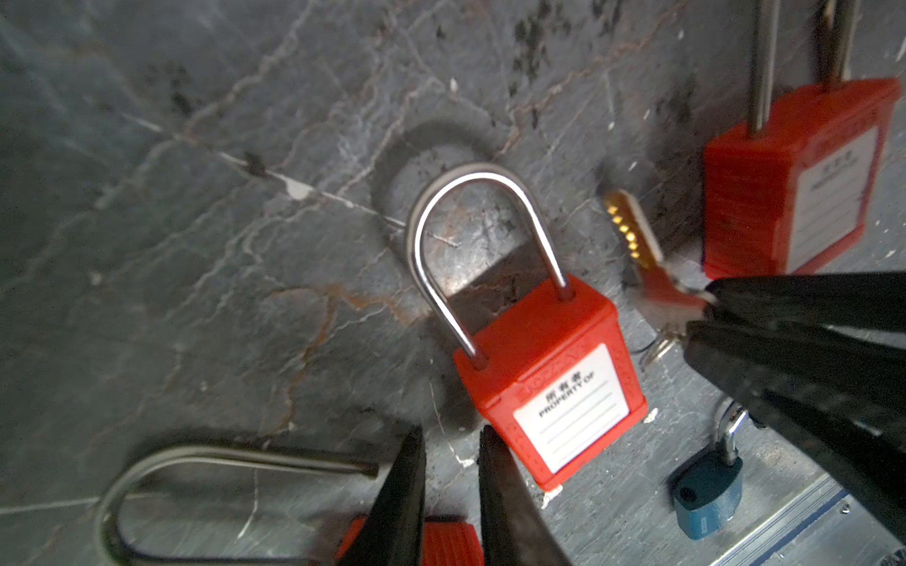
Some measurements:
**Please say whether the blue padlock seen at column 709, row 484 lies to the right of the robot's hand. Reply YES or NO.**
YES

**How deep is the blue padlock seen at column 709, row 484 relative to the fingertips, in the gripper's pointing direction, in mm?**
31mm

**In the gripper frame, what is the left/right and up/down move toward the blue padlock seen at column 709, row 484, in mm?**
127mm right and 71mm down

